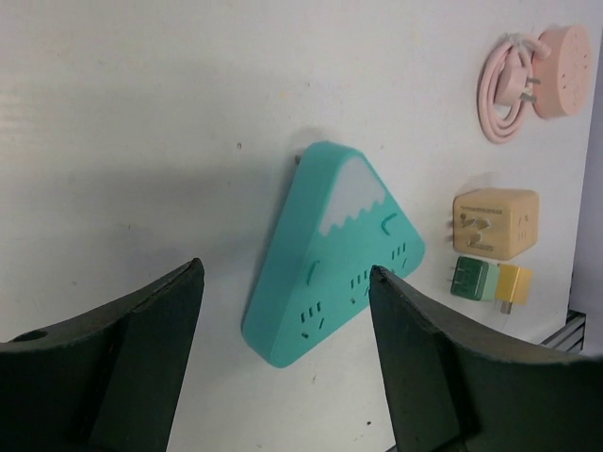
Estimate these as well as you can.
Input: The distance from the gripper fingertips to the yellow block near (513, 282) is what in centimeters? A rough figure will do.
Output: 37 cm
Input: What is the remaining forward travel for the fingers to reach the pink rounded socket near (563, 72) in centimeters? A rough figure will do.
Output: 32 cm
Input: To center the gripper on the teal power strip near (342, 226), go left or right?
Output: right
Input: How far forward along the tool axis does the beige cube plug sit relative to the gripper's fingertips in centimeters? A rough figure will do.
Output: 13 cm
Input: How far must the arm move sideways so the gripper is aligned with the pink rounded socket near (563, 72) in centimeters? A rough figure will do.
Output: 30 cm right
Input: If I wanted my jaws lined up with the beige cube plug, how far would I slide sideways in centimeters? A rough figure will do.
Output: 18 cm right
